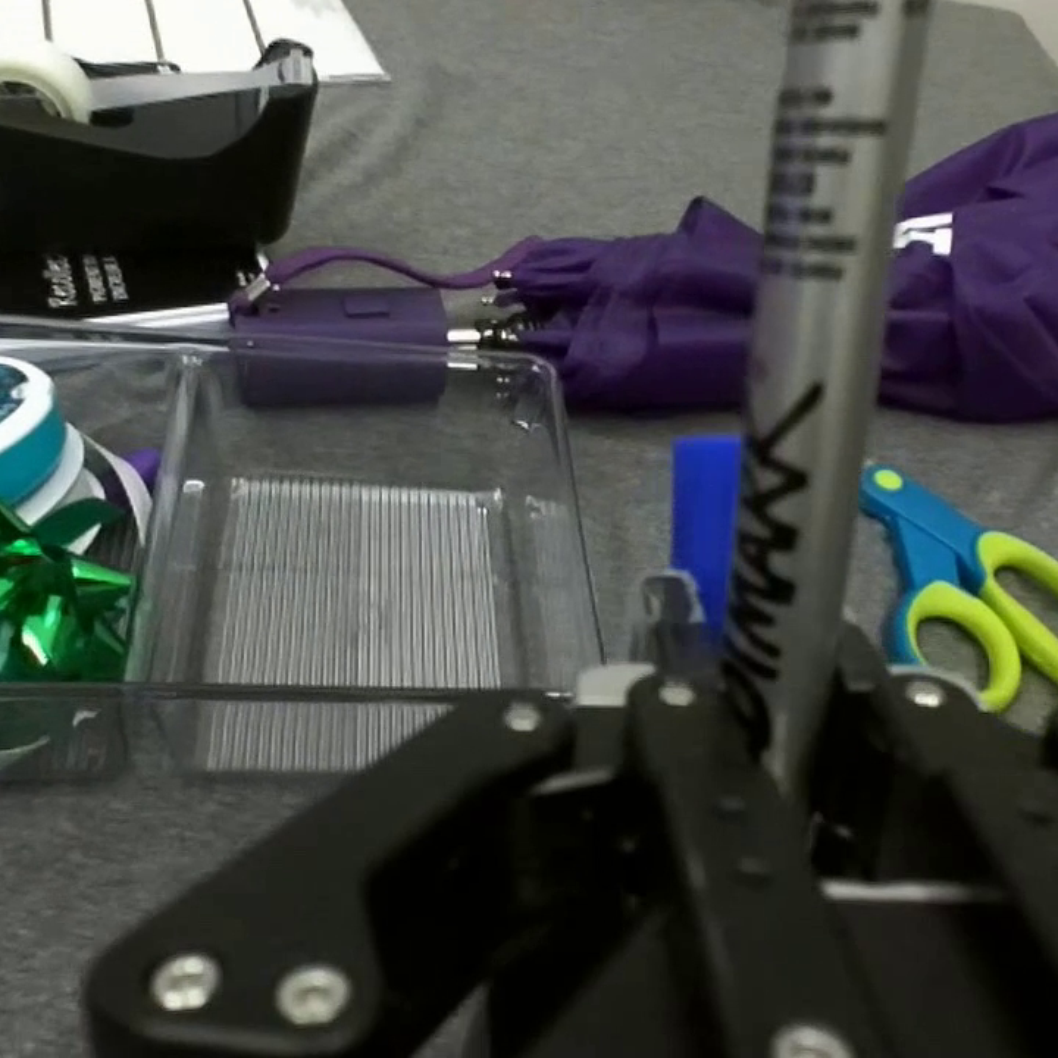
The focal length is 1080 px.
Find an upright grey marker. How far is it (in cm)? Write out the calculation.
Position in the image: (830, 279)
Edges: (746, 380), (874, 398)
Size in pixels = √((874 - 746)² + (398 - 380)²) = 129 px
True size ≈ 1.4 cm
Depth = focal length · true size / size in pixels = 1080 · 1.4 / 129 = 11.7 cm
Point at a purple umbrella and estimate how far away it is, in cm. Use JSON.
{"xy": [1054, 307], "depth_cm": 41.6}
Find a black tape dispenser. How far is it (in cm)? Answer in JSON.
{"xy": [69, 162], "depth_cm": 36.8}
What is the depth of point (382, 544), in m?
0.349
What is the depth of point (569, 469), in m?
0.348
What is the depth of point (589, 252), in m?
0.396
